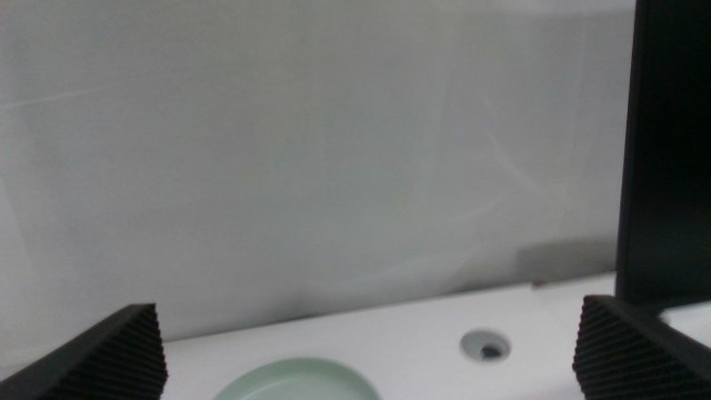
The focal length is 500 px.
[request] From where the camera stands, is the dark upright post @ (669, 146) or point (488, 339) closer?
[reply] dark upright post @ (669, 146)
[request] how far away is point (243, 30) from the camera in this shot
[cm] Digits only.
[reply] 51.0
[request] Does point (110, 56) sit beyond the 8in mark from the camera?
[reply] Yep
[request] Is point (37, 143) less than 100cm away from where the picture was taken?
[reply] Yep
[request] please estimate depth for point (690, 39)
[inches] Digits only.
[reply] 14.6
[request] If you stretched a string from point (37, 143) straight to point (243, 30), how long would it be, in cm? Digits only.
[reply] 24.1
